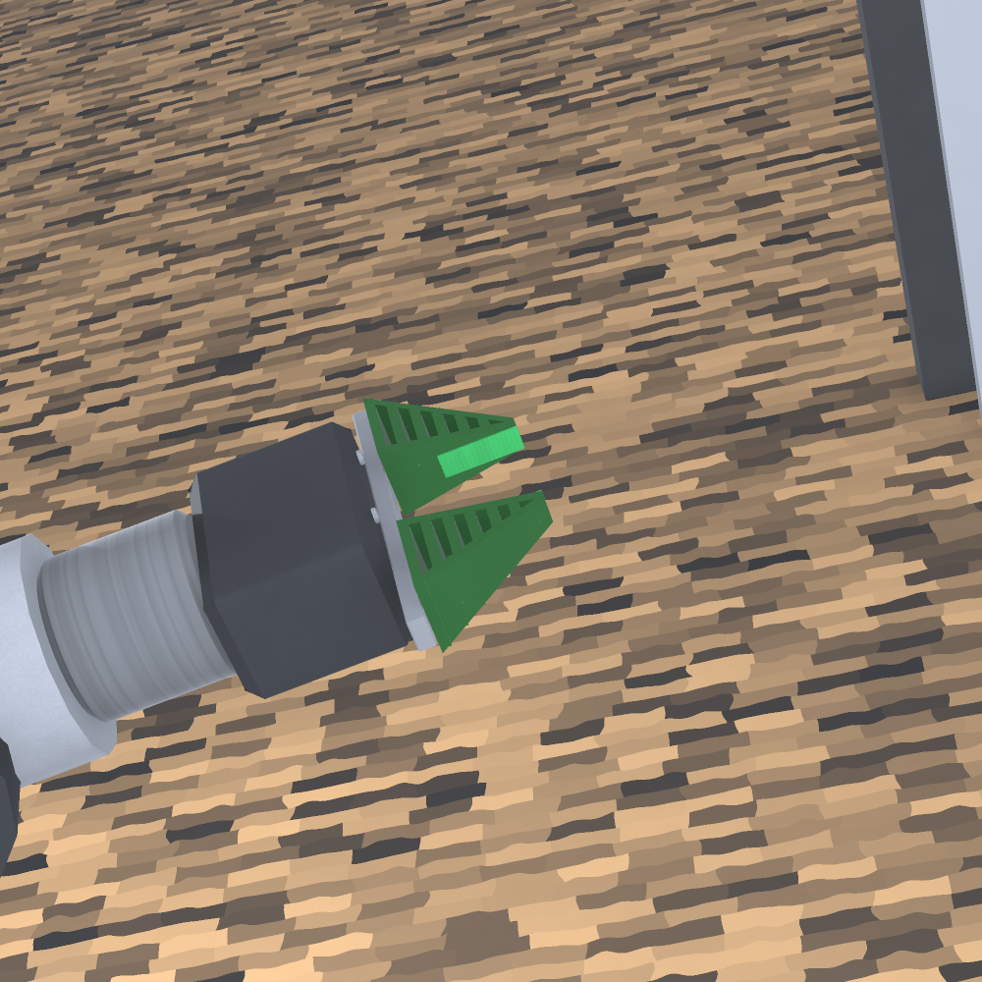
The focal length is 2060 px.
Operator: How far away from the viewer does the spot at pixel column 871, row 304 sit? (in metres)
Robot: 2.74 m
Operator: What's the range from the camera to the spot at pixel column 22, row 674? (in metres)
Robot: 0.62 m
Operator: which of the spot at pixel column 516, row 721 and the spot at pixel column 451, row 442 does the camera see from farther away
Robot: The spot at pixel column 516, row 721
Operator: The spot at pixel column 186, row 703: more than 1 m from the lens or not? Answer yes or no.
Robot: Yes
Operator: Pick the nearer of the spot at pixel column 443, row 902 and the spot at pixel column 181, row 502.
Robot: The spot at pixel column 443, row 902
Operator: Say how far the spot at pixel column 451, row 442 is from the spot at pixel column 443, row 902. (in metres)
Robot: 1.43 m
